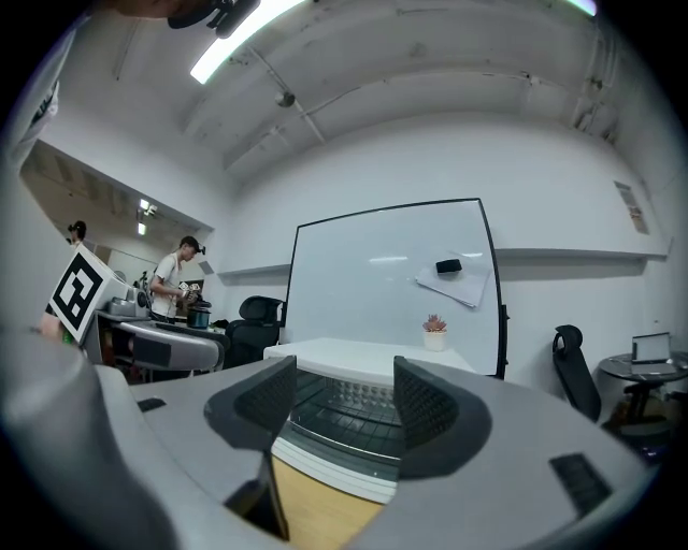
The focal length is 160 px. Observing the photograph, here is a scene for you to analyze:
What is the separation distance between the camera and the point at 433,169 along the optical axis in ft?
3.162

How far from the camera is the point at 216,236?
1.923m

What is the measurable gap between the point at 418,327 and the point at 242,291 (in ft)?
6.137

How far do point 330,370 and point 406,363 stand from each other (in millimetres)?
216

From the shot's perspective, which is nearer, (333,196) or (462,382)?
(462,382)

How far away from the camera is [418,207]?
2.597ft

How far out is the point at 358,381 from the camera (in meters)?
0.231

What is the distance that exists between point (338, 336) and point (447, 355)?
1.954ft

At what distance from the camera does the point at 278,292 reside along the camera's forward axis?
147.7 centimetres

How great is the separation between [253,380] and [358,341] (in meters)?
0.763

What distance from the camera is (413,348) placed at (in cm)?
37.4

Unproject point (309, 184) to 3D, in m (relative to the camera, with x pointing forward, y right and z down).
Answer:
(1.480, -0.342, -0.943)

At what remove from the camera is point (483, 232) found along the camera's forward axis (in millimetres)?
623

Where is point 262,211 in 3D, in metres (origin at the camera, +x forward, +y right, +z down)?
(1.719, -0.946, -0.788)

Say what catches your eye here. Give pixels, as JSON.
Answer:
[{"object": "wire rack", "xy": [345, 413]}]

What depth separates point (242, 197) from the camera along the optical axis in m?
2.126

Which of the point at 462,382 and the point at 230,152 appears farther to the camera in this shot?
the point at 230,152
